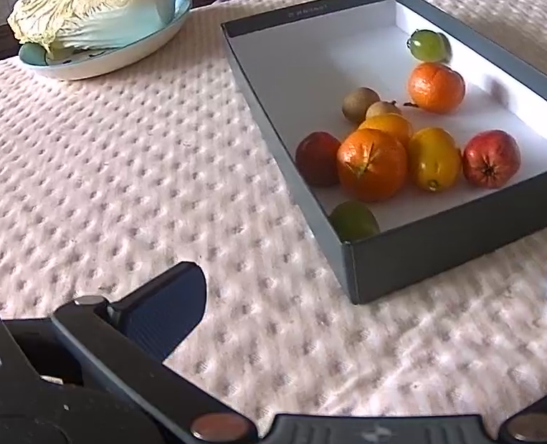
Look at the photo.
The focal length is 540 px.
### What is the distance between the camera and the point at 348,296? (Unit: millimetres) Digits only.
248

### Would you say the point at 197,309 is behind the point at 516,201, depth-wise, from the camera's view?
No

### Quick one: depth of the point at 341,273? (Unit: millimetres) Digits only.
246

